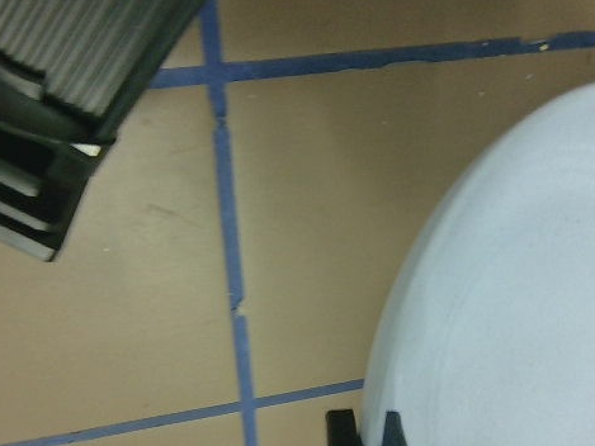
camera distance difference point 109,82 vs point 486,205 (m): 0.112
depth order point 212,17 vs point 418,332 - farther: point 212,17
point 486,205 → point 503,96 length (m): 0.199
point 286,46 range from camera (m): 0.329
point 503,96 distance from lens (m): 0.366
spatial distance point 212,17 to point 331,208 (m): 0.137
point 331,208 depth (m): 0.384
